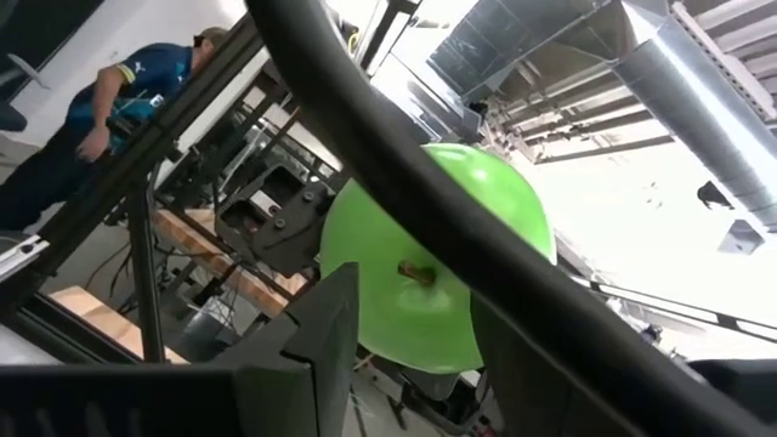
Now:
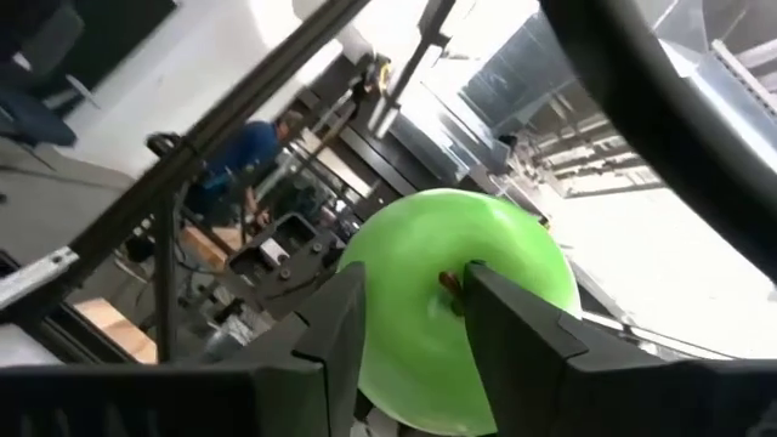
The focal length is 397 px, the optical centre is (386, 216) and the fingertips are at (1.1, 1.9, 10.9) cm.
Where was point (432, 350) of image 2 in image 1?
[419, 310]
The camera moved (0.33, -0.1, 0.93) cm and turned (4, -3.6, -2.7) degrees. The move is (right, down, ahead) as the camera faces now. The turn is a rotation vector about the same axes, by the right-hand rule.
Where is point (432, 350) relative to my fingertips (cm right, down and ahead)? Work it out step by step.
Same point in image 1: (419, 310)
Lens distortion: small
Corrected for the turn = (419, 310) rotated by (-4, 3.6, 2.7) degrees = (440, 343)
Disparity in x = 440 - 432 = 8 px, too small to triangulate
Depth ≈ 10.6 cm
Right of the camera = (x - centre x) · depth / focal length = (432 - 386) · 10.6 / 397 = 1.2 cm
Down from the camera = (y - centre y) · depth / focal length = (350 - 216) · 10.6 / 397 = 3.6 cm
From the fingertips = (right, down, depth) - fingertips = (1.2, 3.6, 10.6) - (1.1, 1.9, 10.9) = (0.1, 1.7, -0.3) cm
Between the fingers? maybe
